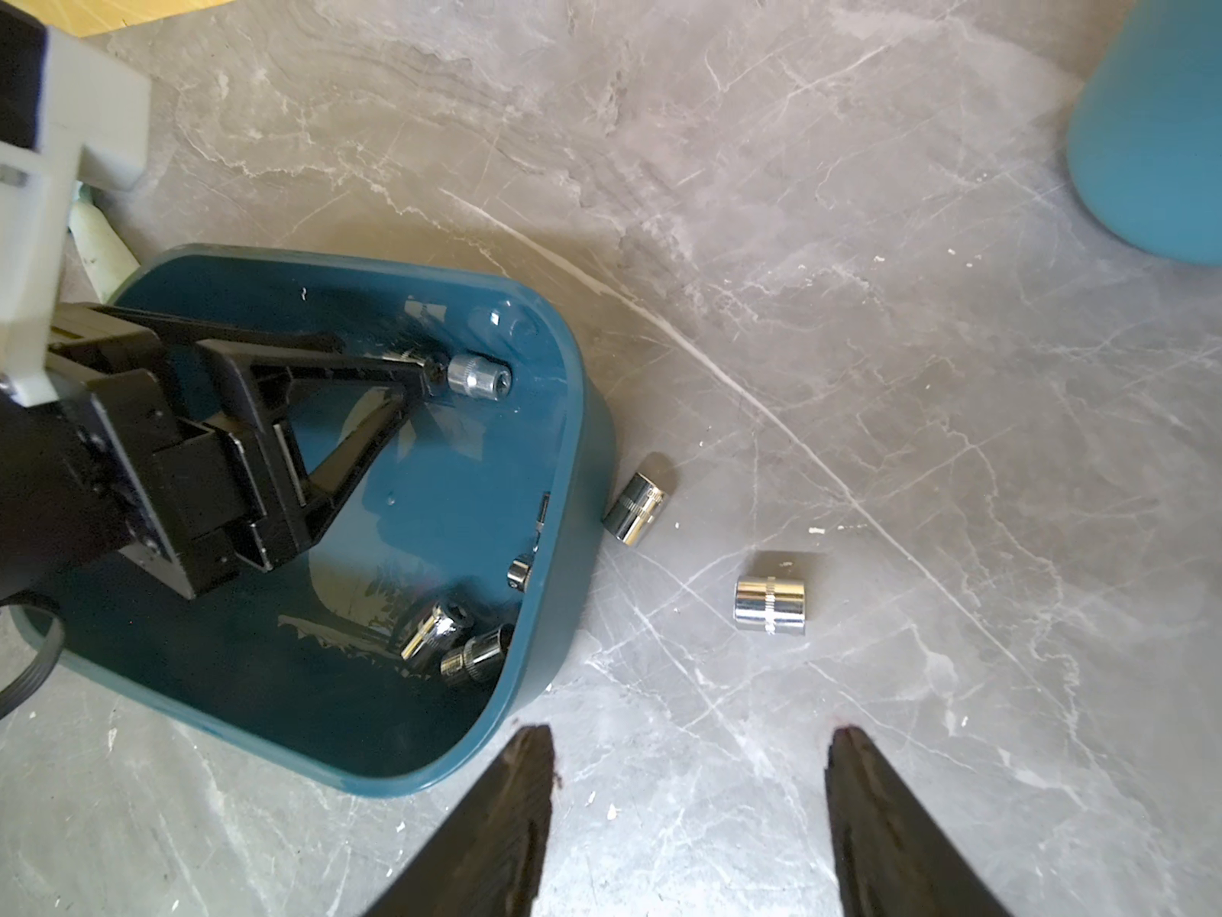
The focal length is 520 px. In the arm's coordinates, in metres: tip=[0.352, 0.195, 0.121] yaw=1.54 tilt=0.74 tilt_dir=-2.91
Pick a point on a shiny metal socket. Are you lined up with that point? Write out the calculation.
Shiny metal socket: pixel (768, 600)
Going straight down, the gripper lands at: (745, 674)
Gap right in the picture ≈ 0.011 m
Gap up in the picture ≈ 0.026 m
Picture right, in the arm's axes = (cos(yaw), sin(yaw)) = (cos(1.54), sin(1.54)) = (0.031, 1.000)
Picture up, in the arm's axes = (-sin(yaw), cos(yaw)) = (-1.000, 0.031)
Move = gap right * picture right + gap up * picture up = 0.011 * (0.031, 1.000) + 0.026 * (-1.000, 0.031) = (-0.026, 0.012) m
Goal = tip + move = (0.352, 0.195) + (-0.026, 0.012) = (0.326, 0.207) m
Distance to move = sqrt((-0.026)^2 + 0.012^2) = 0.029 m
Lined up (within 0.02 m)? 0.029 >= 0.02, so no
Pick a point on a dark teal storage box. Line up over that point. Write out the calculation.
Dark teal storage box: pixel (397, 549)
Going straight down, the gripper lands at: (745, 674)
Gap right in the picture ≈ -0.165 m
Gap up in the picture ≈ 0.047 m
Picture right, in the arm's axes = (cos(yaw), sin(yaw)) = (cos(1.54), sin(1.54)) = (0.031, 1.000)
Picture up, in the arm's axes = (-sin(yaw), cos(yaw)) = (-1.000, 0.031)
Move = gap right * picture right + gap up * picture up = -0.165 * (0.031, 1.000) + 0.047 * (-1.000, 0.031) = (-0.052, -0.164) m
Goal = tip + move = (0.352, 0.195) + (-0.052, -0.164) = (0.300, 0.031) m
Distance to move = sqrt((-0.052)^2 + (-0.164)^2) = 0.172 m
Already lined up (within 0.02 m)? 0.172 >= 0.02, so no
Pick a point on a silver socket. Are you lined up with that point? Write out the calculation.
Silver socket: pixel (478, 377)
Going straight down, the gripper lands at: (745, 674)
Gap right in the picture ≈ -0.117 m
Gap up in the picture ≈ 0.118 m
Picture right, in the arm's axes = (cos(yaw), sin(yaw)) = (cos(1.54), sin(1.54)) = (0.031, 1.000)
Picture up, in the arm's axes = (-sin(yaw), cos(yaw)) = (-1.000, 0.031)
Move = gap right * picture right + gap up * picture up = -0.117 * (0.031, 1.000) + 0.118 * (-1.000, 0.031) = (-0.122, -0.113) m
Goal = tip + move = (0.352, 0.195) + (-0.122, -0.113) = (0.230, 0.082) m
Distance to move = sqrt((-0.122)^2 + (-0.113)^2) = 0.166 m
Lined up (within 0.02 m)? 0.166 >= 0.02, so no
